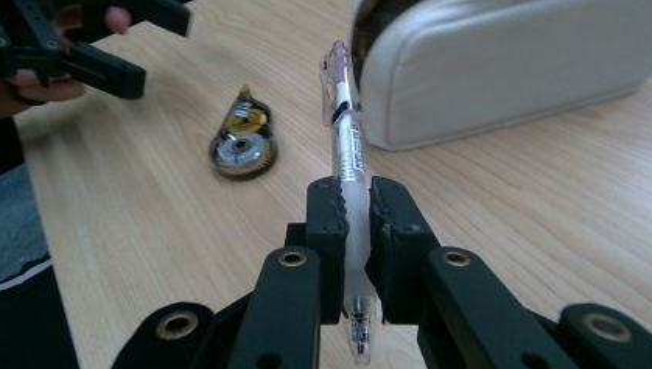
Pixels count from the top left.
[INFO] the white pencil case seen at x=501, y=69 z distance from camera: 19.2 cm.
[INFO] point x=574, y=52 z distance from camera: 19.5 cm.
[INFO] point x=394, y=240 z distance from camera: 7.5 cm.
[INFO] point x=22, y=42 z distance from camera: 19.8 cm.
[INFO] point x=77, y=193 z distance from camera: 25.6 cm.
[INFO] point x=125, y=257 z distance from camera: 21.4 cm.
